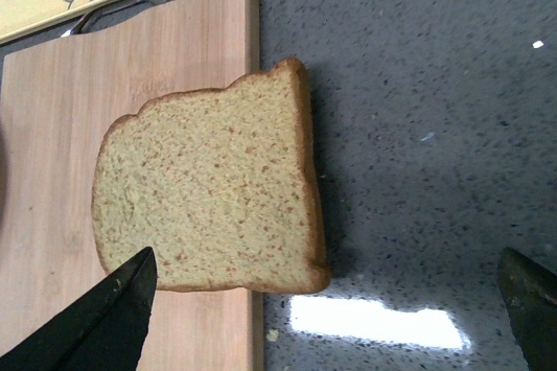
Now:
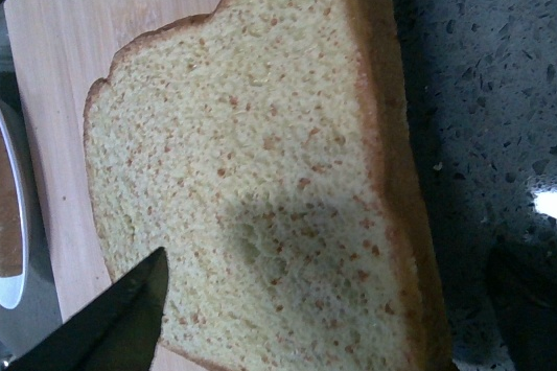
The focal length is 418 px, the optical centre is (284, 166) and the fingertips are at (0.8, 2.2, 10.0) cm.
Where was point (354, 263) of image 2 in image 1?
[286, 204]
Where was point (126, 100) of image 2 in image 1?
[152, 127]
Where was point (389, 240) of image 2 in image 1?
[304, 191]
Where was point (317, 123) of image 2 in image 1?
[275, 141]
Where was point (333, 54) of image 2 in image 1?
[287, 112]
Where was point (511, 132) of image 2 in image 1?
[354, 160]
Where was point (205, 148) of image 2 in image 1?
[208, 153]
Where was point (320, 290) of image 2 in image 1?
[267, 220]
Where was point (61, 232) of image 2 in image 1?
[13, 240]
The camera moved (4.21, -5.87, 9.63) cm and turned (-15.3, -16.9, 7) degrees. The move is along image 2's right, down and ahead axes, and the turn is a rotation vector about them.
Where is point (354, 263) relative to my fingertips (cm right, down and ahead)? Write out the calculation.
Same point in image 1: (286, 204)
Lens distortion: small
Without the rotation = (286, 204) rotated by (15.3, 16.9, -7) degrees = (412, 82)
Parallax in y = 82 − 263 = -181 px
Pixels from centre = 82 − 166 = -84 px
Depth = (focal length × move down − pixels from centre × move ahead) / parallax = (418 × (-5.87) − (-84) × 9.63) / (-181) = (-2453.66 − (-808.92)) / (-181) = -1644.74 / (-181) = 9.1 cm
Right of the camera = (x − centre x) × depth / focal length = (354 − 284) × 9.1 / 418 = 1.5 cm
Down from the camera = (y − centre y) × depth / focal length = (263 − 166) × 9.1 / 418 = 2.1 cm
Offset = (right, down, depth) − fingertips = (1.5, 2.1, 9.1) − (0.8, 2.2, 10.0) = (0.7, -0.1, -0.9) cm
Between the fingers? yes
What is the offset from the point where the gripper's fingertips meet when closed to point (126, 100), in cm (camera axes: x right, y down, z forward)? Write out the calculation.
Same point in image 1: (152, 127)
Lens distortion: small
Without the rotation = (152, 127) rotated by (15.3, 16.9, -7) degrees = (265, 23)
Parallax in x = 265 − 126 = 139 px
Pixels from centre = 265 − 284 = -19 px
Depth = (focal length × move right − pixels from centre × move ahead) / parallax = (418 × 4.21 − (-19) × 9.63) / 139 = (1759.78 − (-182.97)) / 139 = 1942.75 / 139 = 14.0 cm
Right of the camera = (x − centre x) × depth / focal length = (126 − 284) × 14.0 / 418 = -5.3 cm
Down from the camera = (y − centre y) × depth / focal length = (100 − 166) × 14.0 / 418 = -2.2 cm
Offset = (right, down, depth) − fingertips = (-5.3, -2.2, 14.0) − (0.8, 2.2, 10.0) = (-6.1, -4.4, 4.0) cm
Between the fingers? no
